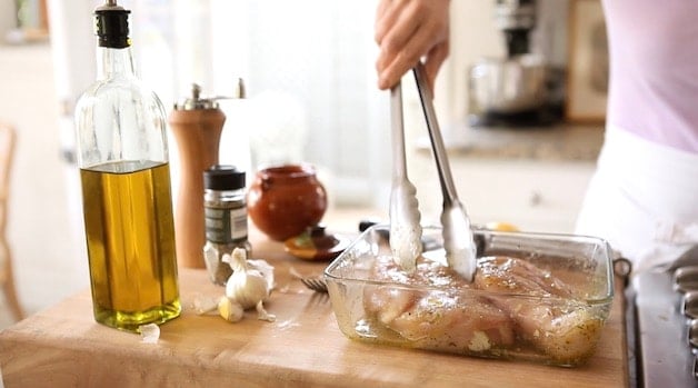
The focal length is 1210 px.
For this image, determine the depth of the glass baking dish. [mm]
Close to 1034 mm.
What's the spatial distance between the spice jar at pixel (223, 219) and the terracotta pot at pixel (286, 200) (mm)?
Close to 161 mm.
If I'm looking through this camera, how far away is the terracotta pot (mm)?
Looks like 1363 mm.
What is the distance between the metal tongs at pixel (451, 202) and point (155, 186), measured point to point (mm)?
Somewhere around 279 mm.
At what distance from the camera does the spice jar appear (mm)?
Somewhere near 1213 mm.
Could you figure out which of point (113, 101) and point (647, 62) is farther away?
I'd go with point (647, 62).
